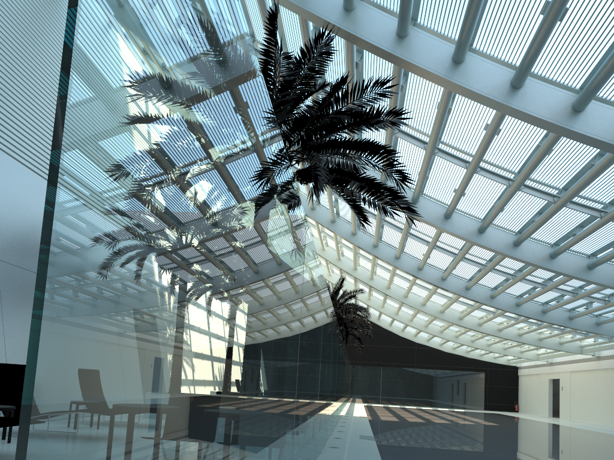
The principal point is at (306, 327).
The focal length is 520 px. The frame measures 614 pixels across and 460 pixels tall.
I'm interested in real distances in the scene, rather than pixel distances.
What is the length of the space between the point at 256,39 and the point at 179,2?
38.1ft

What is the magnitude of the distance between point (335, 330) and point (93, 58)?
10.7 meters

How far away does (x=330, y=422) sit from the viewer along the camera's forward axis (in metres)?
11.2

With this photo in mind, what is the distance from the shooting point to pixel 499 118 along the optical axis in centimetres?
871

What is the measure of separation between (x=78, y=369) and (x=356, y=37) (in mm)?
8600

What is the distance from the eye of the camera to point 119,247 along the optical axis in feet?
3.92

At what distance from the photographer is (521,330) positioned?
25.2 meters

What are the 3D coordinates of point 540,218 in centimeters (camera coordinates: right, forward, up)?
(518, 1159, 240)

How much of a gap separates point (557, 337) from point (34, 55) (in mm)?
23453

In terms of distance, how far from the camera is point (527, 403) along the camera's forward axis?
3502 centimetres

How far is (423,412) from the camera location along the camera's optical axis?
2777cm

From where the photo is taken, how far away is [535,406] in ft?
110

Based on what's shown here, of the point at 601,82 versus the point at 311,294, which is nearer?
the point at 311,294

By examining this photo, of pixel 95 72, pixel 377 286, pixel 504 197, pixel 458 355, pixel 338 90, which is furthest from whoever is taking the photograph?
pixel 458 355

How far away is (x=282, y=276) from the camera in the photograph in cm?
365

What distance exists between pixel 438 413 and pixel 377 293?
733 cm

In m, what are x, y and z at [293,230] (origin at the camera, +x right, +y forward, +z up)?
(-0.11, 4.09, 0.75)

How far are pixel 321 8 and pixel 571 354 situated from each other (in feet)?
74.9

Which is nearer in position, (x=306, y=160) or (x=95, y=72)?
(x=95, y=72)

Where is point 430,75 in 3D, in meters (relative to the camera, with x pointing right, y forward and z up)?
(1.91, 8.04, 3.88)

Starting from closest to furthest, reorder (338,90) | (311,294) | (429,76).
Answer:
(311,294), (338,90), (429,76)

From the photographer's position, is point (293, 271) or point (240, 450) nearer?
point (240, 450)

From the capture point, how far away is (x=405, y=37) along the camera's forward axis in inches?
318
